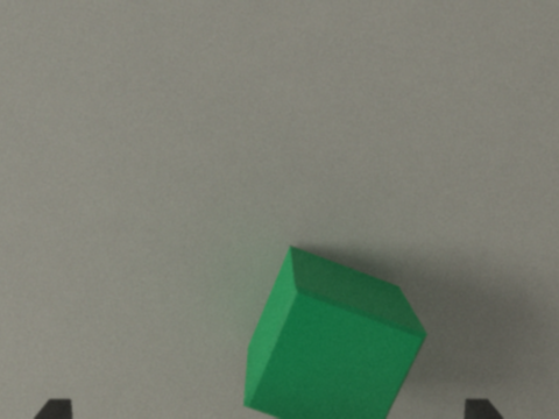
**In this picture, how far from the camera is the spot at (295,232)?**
Approximately 153 mm.

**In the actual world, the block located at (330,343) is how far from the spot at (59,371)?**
It comes to 81 mm.

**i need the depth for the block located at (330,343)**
Maybe 126 mm.

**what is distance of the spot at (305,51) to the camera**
Somewhere near 142 mm.

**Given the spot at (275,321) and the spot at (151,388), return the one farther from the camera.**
That would be the spot at (151,388).

